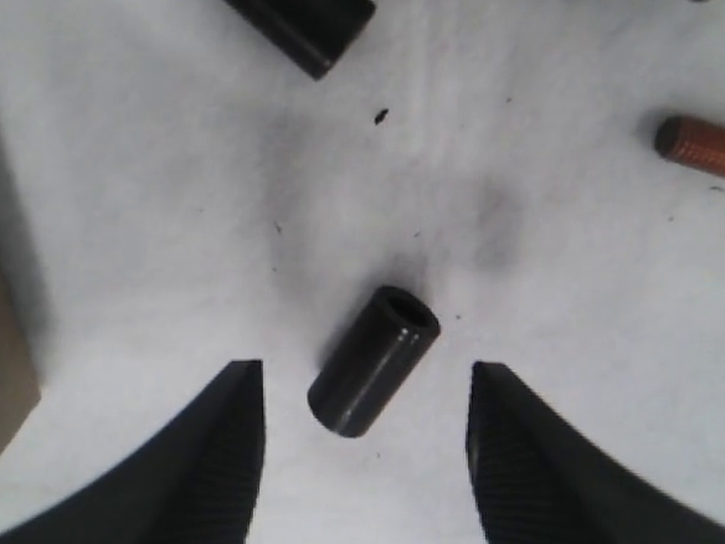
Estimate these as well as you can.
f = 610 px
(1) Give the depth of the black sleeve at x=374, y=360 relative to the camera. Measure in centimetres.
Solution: 14.4cm
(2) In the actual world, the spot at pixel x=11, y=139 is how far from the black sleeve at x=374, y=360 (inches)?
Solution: 3.7in
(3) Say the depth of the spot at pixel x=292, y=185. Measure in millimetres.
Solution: 140mm
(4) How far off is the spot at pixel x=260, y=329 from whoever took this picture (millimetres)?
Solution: 156mm
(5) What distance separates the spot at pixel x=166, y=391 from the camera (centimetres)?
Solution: 16.4cm
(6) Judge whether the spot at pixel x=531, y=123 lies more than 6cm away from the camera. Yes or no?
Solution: Yes
